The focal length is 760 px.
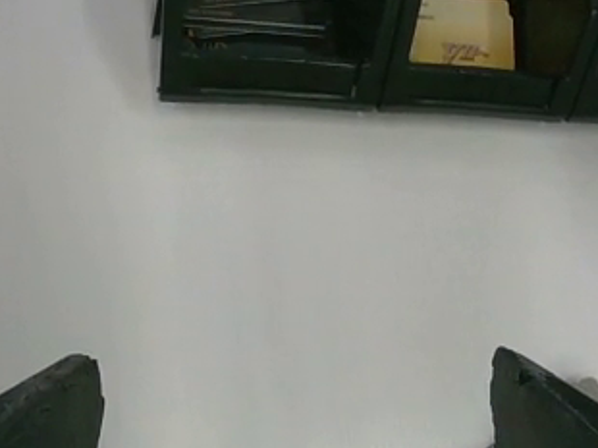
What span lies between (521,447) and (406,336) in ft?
0.955

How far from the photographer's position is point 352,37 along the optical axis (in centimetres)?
43.7

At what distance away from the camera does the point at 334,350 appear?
40.1 centimetres

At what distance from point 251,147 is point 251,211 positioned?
0.126ft

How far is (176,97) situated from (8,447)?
33.2 cm

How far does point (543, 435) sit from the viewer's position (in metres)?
0.113

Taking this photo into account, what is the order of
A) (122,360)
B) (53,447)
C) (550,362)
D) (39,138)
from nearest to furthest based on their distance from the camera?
(53,447), (122,360), (39,138), (550,362)

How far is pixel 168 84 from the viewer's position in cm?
40.6

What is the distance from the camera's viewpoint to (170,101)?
1.393 feet

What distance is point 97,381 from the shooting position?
0.145 metres

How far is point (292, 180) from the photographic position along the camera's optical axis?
428mm

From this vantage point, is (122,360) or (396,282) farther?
(396,282)

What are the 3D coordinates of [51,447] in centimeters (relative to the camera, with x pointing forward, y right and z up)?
(11.6, -3.9, -3.5)

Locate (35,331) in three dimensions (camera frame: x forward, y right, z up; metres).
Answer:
(0.365, -0.129, -0.053)

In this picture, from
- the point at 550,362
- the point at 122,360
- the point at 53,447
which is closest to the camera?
the point at 53,447

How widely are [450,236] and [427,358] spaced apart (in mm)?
75

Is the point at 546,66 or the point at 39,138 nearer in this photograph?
the point at 39,138

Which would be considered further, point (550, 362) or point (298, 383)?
point (550, 362)

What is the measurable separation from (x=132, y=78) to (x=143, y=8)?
0.046 meters

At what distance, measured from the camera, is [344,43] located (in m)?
0.445

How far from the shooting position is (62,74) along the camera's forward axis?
0.414 m

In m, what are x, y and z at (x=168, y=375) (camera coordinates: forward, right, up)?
(0.374, -0.065, -0.076)

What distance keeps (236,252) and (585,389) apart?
0.693ft
